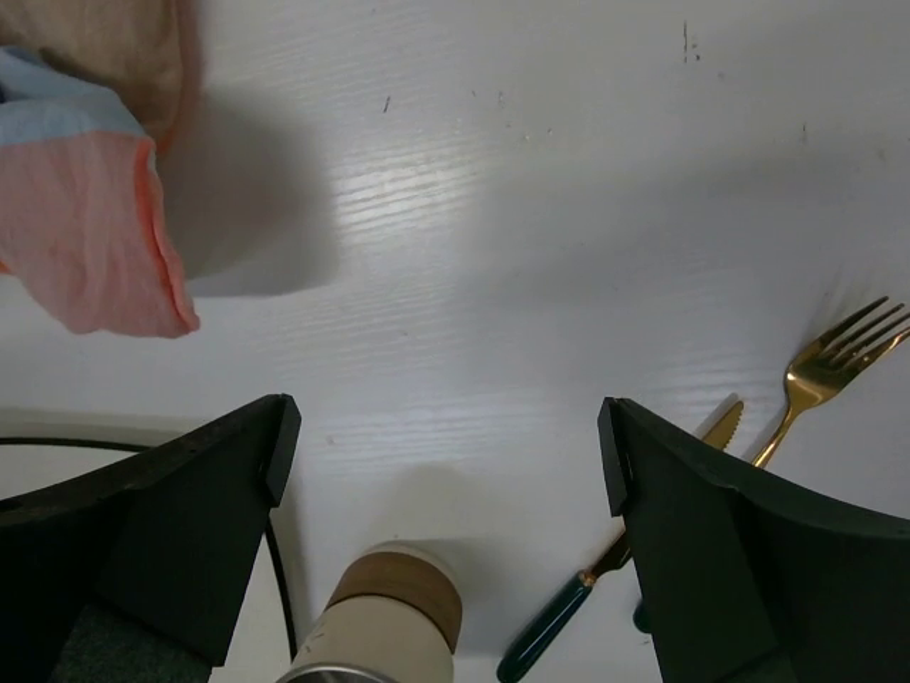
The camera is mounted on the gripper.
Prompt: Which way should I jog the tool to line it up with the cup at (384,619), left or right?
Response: left

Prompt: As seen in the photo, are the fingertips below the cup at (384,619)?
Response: no

